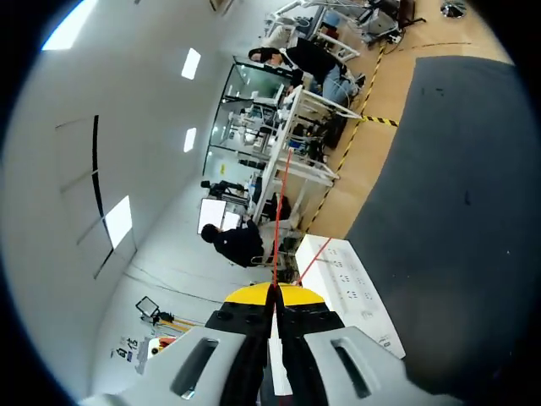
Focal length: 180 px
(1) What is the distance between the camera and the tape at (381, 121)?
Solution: 1270 mm.
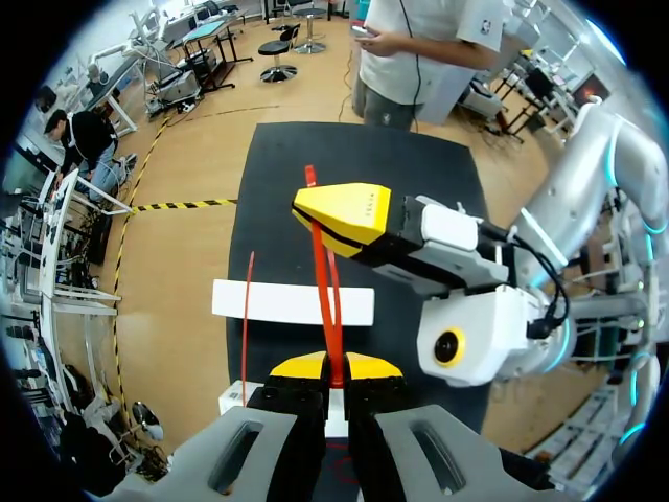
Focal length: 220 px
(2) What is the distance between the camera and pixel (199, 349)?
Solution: 1085 mm.
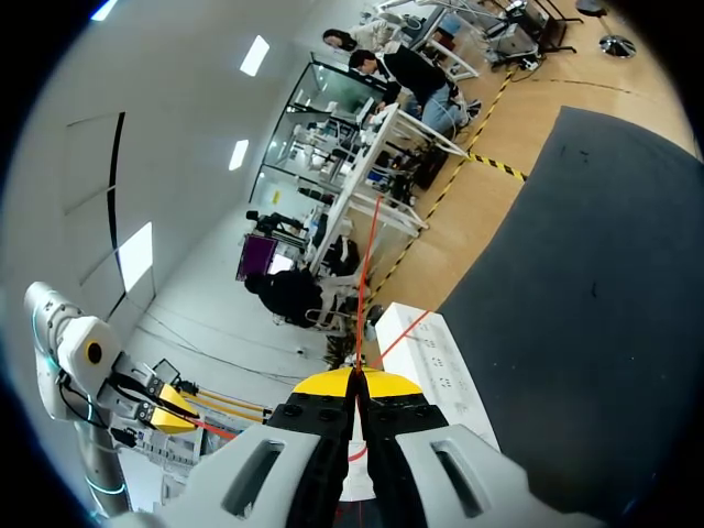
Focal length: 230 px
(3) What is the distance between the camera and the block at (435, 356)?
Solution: 292 mm.
